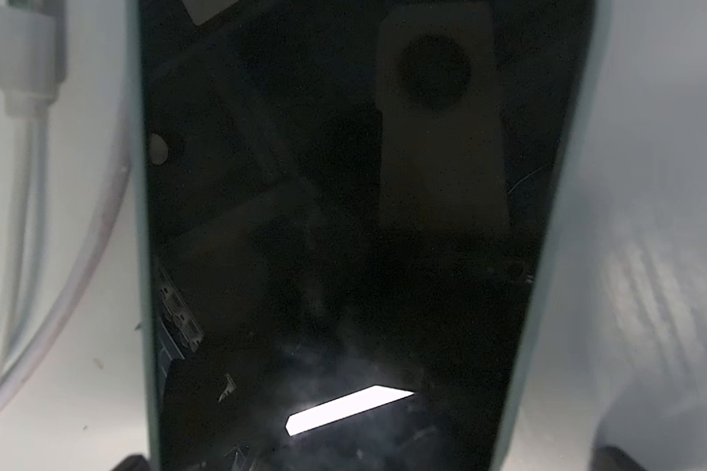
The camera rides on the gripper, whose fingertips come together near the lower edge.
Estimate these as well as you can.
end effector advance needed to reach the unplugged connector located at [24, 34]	1 inch
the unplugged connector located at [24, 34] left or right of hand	left
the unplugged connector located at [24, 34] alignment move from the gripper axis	left 2.6 inches / up 3.1 inches
